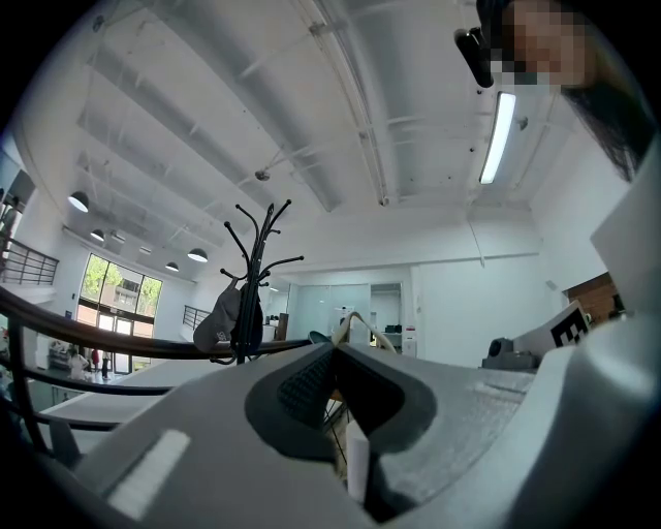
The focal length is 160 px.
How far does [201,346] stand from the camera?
1.374 ft

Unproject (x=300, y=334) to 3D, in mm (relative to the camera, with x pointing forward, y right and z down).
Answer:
(4540, -1008, 2086)

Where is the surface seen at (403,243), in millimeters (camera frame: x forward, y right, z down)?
(2492, 1194, -398)

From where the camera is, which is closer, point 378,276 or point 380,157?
point 380,157

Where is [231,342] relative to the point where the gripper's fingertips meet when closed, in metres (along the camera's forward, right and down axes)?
(0.385, -0.388, 0.233)

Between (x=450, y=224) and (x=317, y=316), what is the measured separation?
404.2 cm

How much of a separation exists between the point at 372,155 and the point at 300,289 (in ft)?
14.166

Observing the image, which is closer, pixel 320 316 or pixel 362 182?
pixel 362 182

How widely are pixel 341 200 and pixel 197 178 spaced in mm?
3089

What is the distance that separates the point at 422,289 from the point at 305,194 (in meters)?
2.780

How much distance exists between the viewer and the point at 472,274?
1.929m

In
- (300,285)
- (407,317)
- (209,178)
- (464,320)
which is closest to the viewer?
(464,320)

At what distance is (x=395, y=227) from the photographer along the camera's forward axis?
2.652 m

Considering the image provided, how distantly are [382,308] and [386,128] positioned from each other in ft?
13.628

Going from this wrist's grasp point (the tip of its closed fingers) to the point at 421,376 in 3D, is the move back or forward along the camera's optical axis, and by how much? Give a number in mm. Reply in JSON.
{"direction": "back", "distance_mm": 57}

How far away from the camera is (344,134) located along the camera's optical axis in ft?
5.841

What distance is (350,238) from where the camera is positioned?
115.94 inches

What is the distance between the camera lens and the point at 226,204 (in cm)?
314.9

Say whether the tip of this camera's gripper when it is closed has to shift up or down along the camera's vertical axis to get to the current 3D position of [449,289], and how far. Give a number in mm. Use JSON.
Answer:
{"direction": "down", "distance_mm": 295}

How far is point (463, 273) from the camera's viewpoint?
200.3cm

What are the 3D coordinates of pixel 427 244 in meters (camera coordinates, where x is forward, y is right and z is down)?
(2.320, 1.547, -0.369)

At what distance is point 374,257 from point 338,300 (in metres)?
2.277

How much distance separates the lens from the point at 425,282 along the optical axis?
87.75 inches

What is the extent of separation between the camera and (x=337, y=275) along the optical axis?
4385mm

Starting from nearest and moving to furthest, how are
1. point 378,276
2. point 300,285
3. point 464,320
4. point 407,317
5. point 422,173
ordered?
point 464,320
point 422,173
point 407,317
point 378,276
point 300,285

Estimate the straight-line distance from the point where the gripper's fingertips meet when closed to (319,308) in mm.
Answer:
4689

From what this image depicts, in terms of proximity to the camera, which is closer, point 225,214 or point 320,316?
point 225,214
